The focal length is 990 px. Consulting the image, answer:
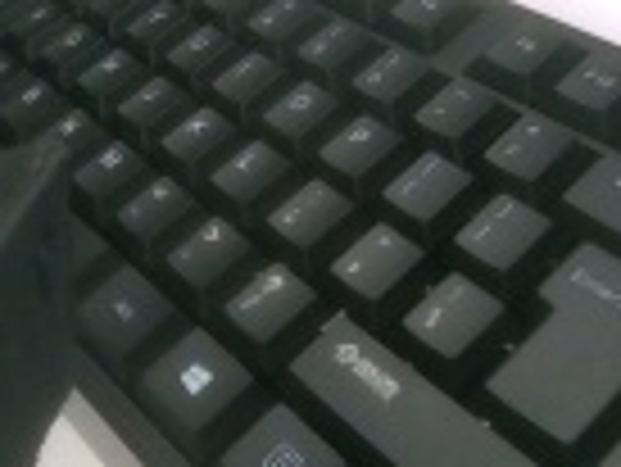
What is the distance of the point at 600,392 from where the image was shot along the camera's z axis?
0.159m

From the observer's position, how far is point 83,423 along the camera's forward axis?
0.201 metres

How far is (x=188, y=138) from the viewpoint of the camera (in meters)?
0.218

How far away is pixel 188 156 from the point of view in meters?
0.215

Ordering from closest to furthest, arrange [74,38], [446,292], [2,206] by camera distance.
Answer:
[2,206] < [446,292] < [74,38]

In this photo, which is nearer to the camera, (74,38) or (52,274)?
(52,274)

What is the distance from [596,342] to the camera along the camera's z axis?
164 millimetres

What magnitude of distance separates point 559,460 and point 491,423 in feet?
0.044

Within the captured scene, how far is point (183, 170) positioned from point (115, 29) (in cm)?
6.1

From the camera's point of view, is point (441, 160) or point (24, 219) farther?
point (441, 160)

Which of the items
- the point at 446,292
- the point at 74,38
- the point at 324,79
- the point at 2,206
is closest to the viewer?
the point at 2,206

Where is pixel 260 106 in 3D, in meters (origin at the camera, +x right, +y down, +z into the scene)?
(-0.011, -0.029, 0.223)

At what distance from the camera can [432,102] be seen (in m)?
0.206

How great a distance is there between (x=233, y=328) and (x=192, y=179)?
0.043 meters

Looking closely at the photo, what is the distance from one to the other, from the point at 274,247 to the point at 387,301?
0.029 m

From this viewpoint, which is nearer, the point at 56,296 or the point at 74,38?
the point at 56,296

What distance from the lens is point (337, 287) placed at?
0.186 m

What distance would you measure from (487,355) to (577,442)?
22 mm

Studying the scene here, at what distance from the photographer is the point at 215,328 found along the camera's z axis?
18.9cm

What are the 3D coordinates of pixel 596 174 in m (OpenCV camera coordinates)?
(0.053, -0.011, 0.185)

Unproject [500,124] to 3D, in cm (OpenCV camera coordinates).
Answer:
(3.9, -2.2, 20.2)

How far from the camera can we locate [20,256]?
0.083m
